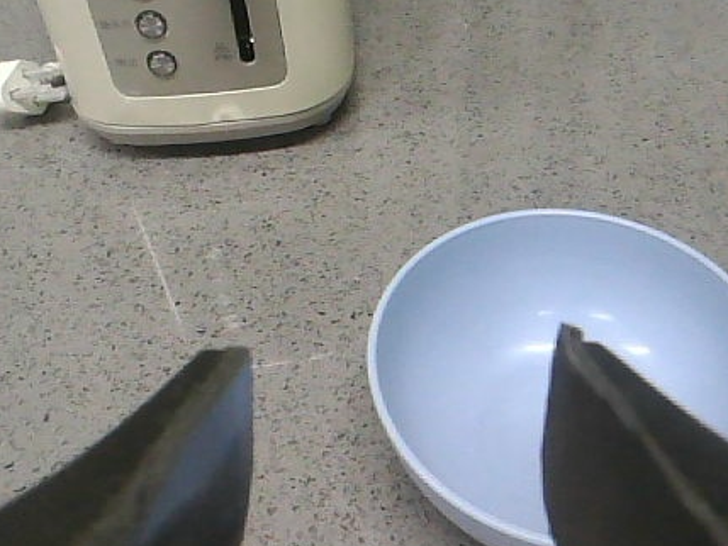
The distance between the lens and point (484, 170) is 42.1 centimeters.
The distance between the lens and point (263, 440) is 32.5 centimeters.
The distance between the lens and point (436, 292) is 31.6 centimeters.
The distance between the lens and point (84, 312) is 37.4 centimeters.
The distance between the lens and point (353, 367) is 34.5 centimeters.
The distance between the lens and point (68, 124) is 47.2 centimeters.
